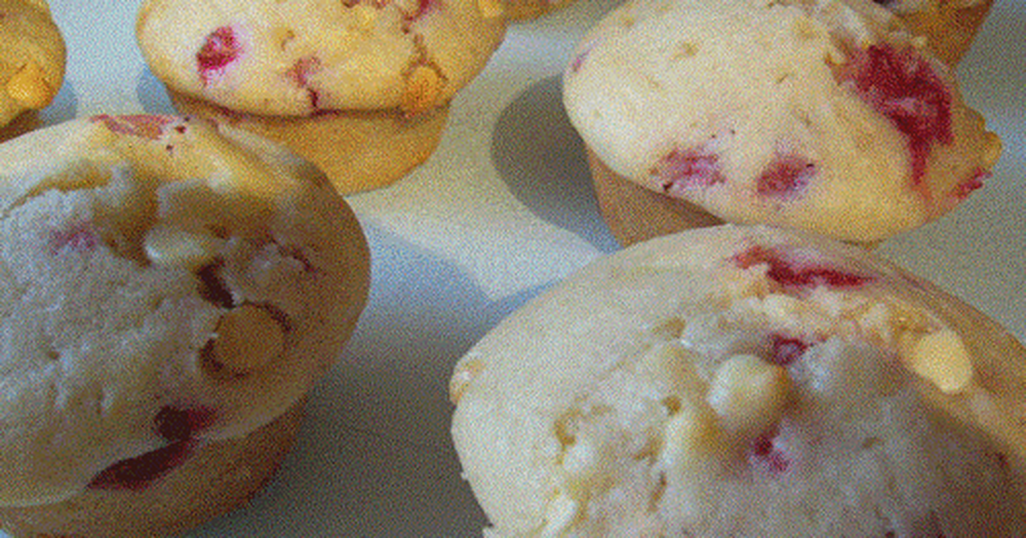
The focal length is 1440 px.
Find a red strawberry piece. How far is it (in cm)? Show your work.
Pixel: (903, 97)
Endpoints: (866, 50), (940, 142)
Apparent size = √((940 − 866)² + (142 − 50)²) = 118 px
Actual size ≈ 2.1 cm
Depth = focal length × actual size / apparent size = 1440 × 2.1 / 118 = 25.6 cm
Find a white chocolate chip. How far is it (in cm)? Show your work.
Pixel: (750, 393)
Endpoints: (706, 397), (788, 391)
Apparent size = √((788 − 706)² + (397 − 391)²) = 82 px
Actual size ≈ 1.1 cm
Depth = focal length × actual size / apparent size = 1440 × 1.1 / 82 = 19.3 cm
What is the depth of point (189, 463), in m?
0.211
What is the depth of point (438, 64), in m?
0.272
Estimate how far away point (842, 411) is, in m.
0.191
